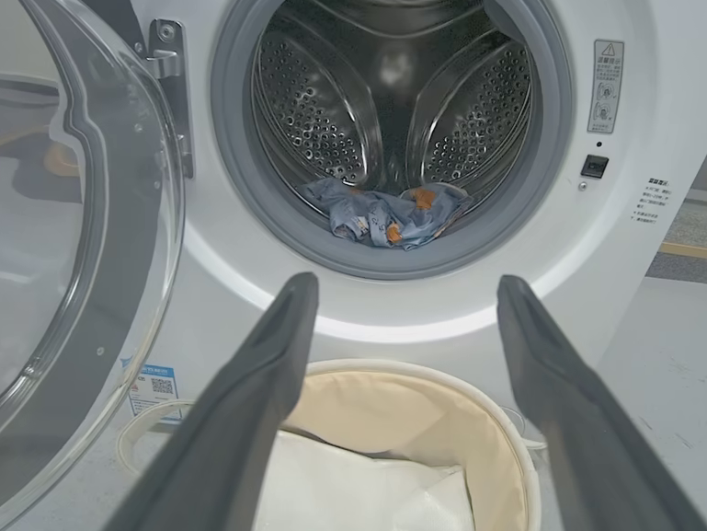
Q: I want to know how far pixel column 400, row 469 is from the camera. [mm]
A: Close to 590 mm.
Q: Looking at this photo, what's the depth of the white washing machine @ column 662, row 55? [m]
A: 0.332 m.
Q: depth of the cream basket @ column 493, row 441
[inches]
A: Roughly 20.0 in.
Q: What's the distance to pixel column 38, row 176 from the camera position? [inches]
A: Approximately 12.2 in.
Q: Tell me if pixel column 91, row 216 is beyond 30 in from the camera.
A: no
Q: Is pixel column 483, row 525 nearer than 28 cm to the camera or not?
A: no
